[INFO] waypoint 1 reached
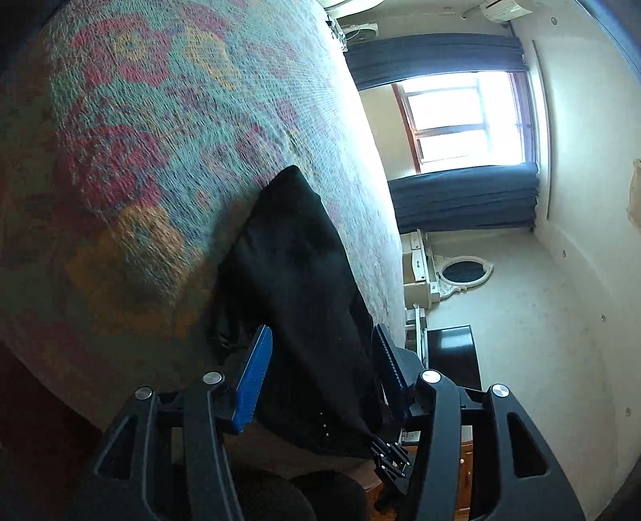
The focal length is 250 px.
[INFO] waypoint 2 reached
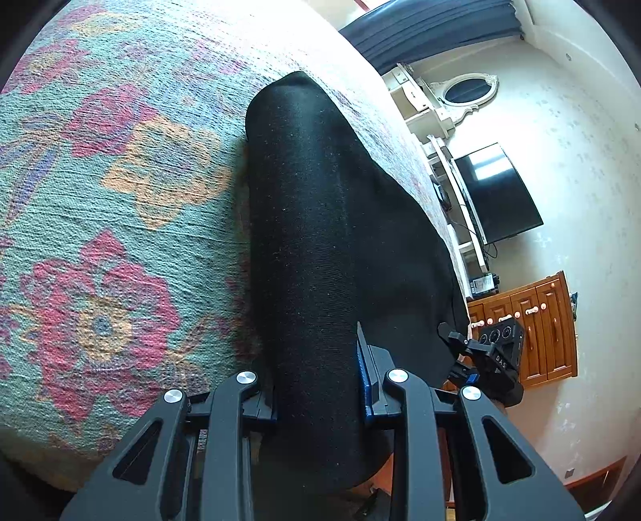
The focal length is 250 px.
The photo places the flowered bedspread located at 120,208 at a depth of 83 millimetres.
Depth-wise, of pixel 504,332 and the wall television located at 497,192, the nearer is pixel 504,332.
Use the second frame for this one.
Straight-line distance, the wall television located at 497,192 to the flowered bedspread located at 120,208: 2004 millimetres.
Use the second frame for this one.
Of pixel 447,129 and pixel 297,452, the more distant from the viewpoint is pixel 447,129.
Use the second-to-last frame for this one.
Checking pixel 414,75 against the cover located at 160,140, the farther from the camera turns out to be pixel 414,75.
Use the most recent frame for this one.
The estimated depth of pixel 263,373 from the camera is 87 millimetres.
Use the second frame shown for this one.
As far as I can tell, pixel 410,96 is 1827 millimetres from the camera.
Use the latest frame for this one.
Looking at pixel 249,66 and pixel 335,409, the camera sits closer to pixel 335,409.
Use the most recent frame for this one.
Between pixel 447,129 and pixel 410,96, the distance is 489 millimetres.
